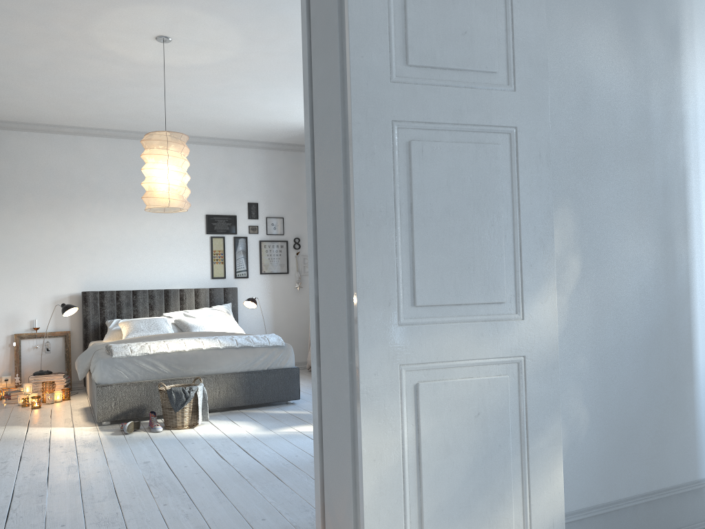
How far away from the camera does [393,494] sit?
1.77 meters

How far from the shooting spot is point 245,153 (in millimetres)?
7459

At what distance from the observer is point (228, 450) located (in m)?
3.84

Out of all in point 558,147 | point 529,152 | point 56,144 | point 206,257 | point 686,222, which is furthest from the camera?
point 206,257

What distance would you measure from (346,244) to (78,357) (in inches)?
183

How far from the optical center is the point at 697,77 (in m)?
2.55

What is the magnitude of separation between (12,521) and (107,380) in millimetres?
1999

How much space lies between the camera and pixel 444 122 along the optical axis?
1.85 m

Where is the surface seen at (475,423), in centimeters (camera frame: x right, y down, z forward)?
(37, 45, 185)

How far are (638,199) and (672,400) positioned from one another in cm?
81

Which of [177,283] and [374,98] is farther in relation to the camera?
[177,283]

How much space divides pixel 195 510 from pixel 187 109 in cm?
434

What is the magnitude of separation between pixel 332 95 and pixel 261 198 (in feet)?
18.9

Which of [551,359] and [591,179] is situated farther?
[591,179]

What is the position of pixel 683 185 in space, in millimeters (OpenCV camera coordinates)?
(1349, -367, 2489)

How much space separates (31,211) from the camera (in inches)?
253

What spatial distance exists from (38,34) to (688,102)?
160 inches

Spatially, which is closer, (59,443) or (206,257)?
(59,443)

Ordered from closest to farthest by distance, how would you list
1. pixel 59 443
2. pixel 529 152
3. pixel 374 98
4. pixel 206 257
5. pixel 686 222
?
pixel 374 98, pixel 529 152, pixel 686 222, pixel 59 443, pixel 206 257

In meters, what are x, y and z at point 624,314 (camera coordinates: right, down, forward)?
(1.03, 0.15, 2.32)

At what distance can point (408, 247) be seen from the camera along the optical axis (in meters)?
1.81

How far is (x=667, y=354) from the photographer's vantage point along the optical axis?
242cm

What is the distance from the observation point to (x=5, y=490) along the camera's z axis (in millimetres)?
3172
